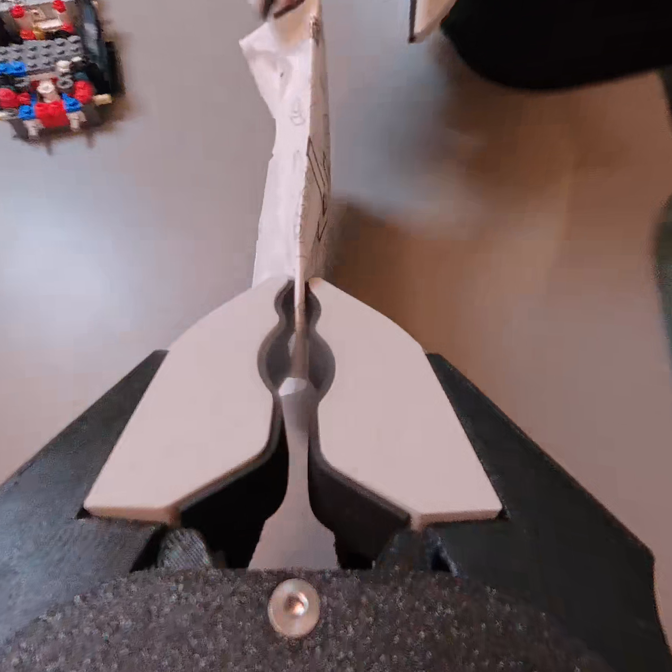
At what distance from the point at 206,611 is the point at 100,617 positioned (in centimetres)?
1.2

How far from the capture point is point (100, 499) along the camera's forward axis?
6.3cm

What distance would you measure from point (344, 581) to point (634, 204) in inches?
10.82

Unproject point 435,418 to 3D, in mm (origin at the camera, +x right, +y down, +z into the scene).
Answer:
(18, 15, 82)

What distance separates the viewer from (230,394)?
0.082m

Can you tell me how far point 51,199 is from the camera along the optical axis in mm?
217

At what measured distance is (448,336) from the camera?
20.8 cm

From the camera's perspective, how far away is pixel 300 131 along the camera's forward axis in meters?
0.135

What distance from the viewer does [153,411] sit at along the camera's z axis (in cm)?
7.7

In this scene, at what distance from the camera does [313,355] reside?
0.105m

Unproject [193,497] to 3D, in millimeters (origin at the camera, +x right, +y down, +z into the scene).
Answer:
(-22, 24, 64)

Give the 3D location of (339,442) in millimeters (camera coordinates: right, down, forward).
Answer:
(0, 18, 75)

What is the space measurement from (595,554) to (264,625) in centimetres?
4.6

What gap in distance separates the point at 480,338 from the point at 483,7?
0.235 meters

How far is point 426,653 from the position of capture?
4.9 cm

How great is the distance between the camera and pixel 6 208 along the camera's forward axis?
21.3 cm

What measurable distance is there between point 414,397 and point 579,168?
239 millimetres
